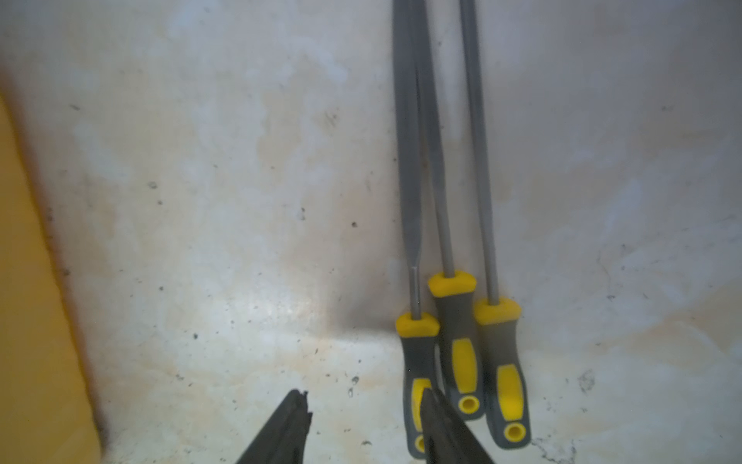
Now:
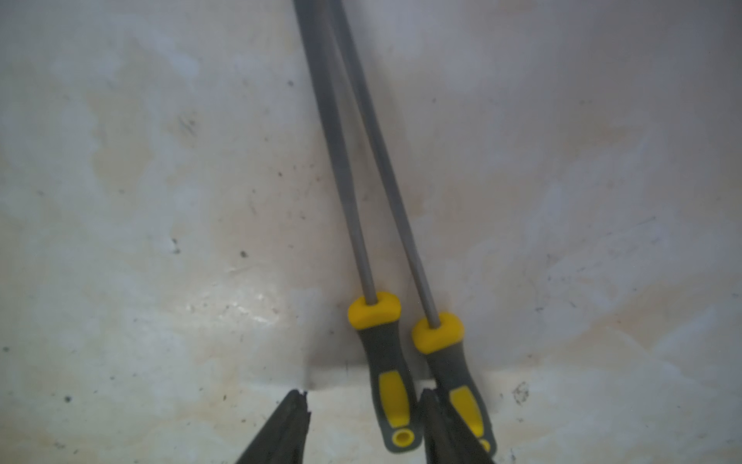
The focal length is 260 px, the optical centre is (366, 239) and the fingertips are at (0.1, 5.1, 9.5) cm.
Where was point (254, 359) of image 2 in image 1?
[346, 318]
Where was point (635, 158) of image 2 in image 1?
[713, 161]
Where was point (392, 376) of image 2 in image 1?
[464, 344]
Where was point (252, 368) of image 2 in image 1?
[343, 326]
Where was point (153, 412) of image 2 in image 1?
[257, 357]
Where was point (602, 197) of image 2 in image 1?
[678, 195]
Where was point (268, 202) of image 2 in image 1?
[381, 182]
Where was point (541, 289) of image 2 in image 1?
[614, 277]
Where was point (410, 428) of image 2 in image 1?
[475, 395]
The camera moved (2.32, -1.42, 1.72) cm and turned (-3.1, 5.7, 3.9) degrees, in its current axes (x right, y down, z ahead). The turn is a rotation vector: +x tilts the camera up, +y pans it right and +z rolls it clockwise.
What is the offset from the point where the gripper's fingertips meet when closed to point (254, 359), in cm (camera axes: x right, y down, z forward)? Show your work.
In image 1: (346, 318)
Lens distortion: small
Without the rotation = (346, 318) rotated by (3.1, -5.7, -3.9) degrees = (325, 306)
Disparity in x = 325 - 254 = 71 px
Pixels from centre = 325 - 366 = -41 px
Depth = (focal length × move right - pixels from centre × move ahead) / disparity = (260 × 2.32 - (-41) × 1.72) / 71 = (603.2 - (-70.52)) / 71 = 673.72 / 71 = 9.5 cm
Right of the camera ≈ -4.1 cm
Down from the camera ≈ 4.1 cm
Offset = (right, down, depth) - fingertips = (-4.1, 4.1, 9.5) - (0.1, 5.1, 9.5) = (-4.2, -1.0, 0.0) cm
Between the fingers? maybe
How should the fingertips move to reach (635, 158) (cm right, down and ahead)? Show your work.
In image 1: (713, 161)
Lens distortion: small
Without the rotation = (713, 161) rotated by (3.1, -5.7, -3.9) degrees = (649, 135)
Disparity in y = 135 - 158 = -23 px
Pixels from centre = 135 - 239 = -104 px
Depth = (focal length × move down - pixels from centre × move ahead) / disparity = (260 × (-1.42) - (-104) × 1.72) / (-23) = (-369.2 - (-178.88)) / (-23) = -190.32 / (-23) = 8.3 cm
Right of the camera ≈ 8.6 cm
Down from the camera ≈ -2.4 cm
Offset = (right, down, depth) - fingertips = (8.6, -2.4, 8.3) - (0.1, 5.1, 9.5) = (8.5, -7.5, -1.2) cm
Between the fingers? no
